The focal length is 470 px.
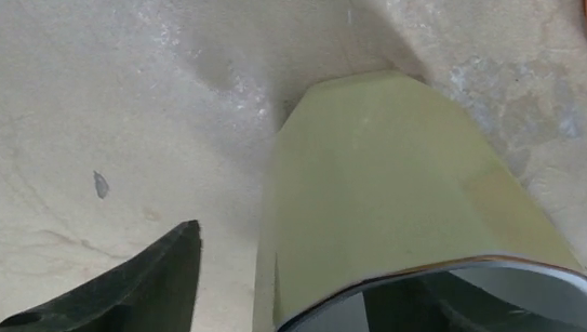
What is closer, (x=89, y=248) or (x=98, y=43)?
(x=98, y=43)

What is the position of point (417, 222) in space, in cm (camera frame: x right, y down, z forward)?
(2.5, 1.1, 9.5)

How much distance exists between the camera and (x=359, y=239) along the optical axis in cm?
9.6

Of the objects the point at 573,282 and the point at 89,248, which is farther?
the point at 89,248

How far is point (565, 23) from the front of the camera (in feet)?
0.580

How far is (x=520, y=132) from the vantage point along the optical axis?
20.3 cm

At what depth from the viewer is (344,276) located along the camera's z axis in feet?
0.294

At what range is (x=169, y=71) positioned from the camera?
0.180m

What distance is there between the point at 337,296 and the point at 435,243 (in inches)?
0.83

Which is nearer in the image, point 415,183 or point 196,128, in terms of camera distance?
point 415,183

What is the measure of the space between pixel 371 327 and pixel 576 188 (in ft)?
0.523

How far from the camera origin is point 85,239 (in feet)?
0.744

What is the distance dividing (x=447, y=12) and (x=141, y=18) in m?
0.111

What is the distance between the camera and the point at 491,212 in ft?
0.325

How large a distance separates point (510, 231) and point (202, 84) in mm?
128

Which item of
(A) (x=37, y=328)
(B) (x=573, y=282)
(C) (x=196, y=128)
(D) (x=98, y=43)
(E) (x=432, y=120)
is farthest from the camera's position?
(C) (x=196, y=128)

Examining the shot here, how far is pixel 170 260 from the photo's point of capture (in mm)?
105

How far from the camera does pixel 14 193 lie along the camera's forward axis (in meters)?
0.209

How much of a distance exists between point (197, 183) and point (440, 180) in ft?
0.420

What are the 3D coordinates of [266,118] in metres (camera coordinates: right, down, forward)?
(-0.011, -0.019, 0.193)

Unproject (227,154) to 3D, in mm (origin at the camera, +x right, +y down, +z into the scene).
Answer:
(-29, -5, 202)

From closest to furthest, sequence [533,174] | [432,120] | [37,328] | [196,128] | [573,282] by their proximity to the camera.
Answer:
[37,328] → [573,282] → [432,120] → [196,128] → [533,174]

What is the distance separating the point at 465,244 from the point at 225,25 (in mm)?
120
